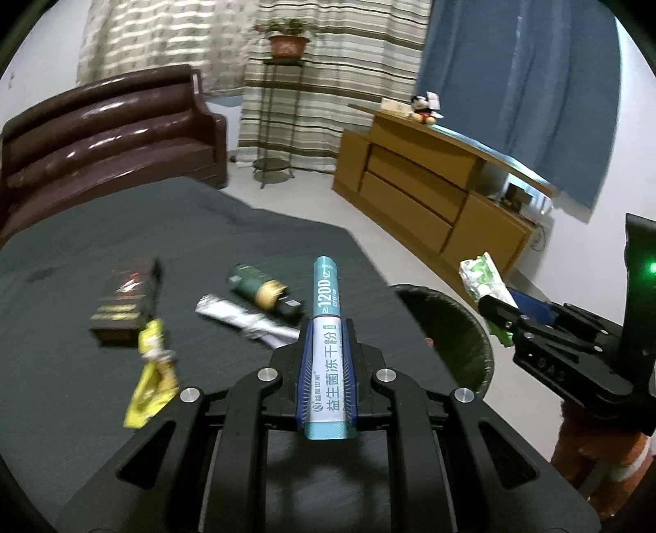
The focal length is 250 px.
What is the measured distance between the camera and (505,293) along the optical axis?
0.167 m

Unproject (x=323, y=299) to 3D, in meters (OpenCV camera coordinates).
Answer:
(-0.003, 0.016, 0.120)

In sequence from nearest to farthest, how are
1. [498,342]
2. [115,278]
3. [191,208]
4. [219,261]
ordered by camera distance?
1. [115,278]
2. [219,261]
3. [191,208]
4. [498,342]

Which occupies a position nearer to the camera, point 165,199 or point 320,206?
point 165,199

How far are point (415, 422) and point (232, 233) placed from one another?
275mm

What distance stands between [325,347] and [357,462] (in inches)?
3.73

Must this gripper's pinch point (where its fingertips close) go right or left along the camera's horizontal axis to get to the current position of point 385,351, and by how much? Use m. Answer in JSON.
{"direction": "right", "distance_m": 0.046}

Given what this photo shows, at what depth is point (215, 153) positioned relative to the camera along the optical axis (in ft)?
4.736

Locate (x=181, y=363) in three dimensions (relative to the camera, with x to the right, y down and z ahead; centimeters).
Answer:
(-10.8, 7.2, 15.3)

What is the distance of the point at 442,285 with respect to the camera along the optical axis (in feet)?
3.887

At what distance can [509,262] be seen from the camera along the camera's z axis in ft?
2.831

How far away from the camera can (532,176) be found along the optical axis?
2.595 ft

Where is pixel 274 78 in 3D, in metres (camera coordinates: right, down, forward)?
(-0.418, -1.429, 1.514)

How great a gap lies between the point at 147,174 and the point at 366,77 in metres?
1.665

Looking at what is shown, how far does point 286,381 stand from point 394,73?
212.2 centimetres

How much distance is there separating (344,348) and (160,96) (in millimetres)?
2180

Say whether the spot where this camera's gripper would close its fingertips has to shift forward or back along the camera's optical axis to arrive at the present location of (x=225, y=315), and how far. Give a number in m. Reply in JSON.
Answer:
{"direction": "forward", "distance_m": 0.054}

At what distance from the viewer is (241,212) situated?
14.31 inches

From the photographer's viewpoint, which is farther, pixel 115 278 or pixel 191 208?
pixel 191 208

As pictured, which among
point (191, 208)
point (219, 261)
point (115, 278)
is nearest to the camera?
point (115, 278)

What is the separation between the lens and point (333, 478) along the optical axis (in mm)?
114

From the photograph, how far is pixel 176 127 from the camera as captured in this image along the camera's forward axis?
4.724 feet

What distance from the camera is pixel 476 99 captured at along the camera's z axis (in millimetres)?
1123

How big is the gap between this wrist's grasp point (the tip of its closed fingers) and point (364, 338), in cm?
8.0

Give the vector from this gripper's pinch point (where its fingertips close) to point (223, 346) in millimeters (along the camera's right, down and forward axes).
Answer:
(-79, 26, 42)

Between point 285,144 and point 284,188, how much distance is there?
440 millimetres

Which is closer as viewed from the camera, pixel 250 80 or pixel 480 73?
pixel 480 73
